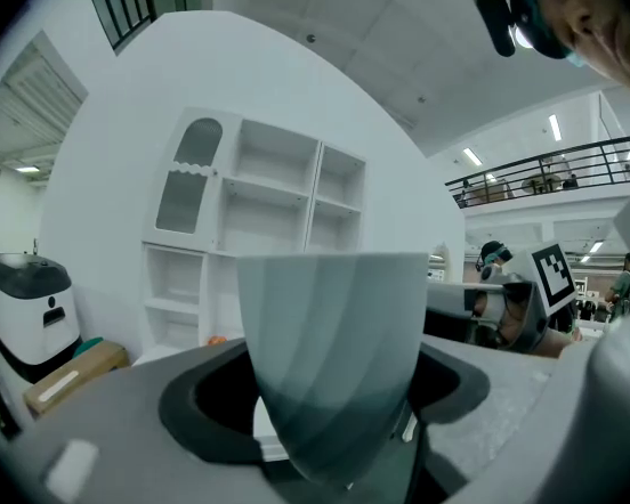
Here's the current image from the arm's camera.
Between the surface at (388, 193) and the surface at (396, 311), what's closest to the camera?
A) the surface at (396, 311)
B) the surface at (388, 193)
Answer: A)
From where the camera stands, is the surface at (418, 133) or the surface at (344, 238) closer?
A) the surface at (344, 238)
B) the surface at (418, 133)
Answer: A)
Which object, the surface at (236, 347) or the surface at (308, 185), has more distance to the camera?
A) the surface at (236, 347)
B) the surface at (308, 185)
Answer: B)
what is distance of the surface at (229, 257) to the camera
A) 0.46 m
B) 0.88 m
Answer: B)
Estimate how far the surface at (344, 238) lies from the surface at (236, 347) in the physical scene.
A) 1.88 m
B) 0.93 m
C) 0.46 m
Answer: B)
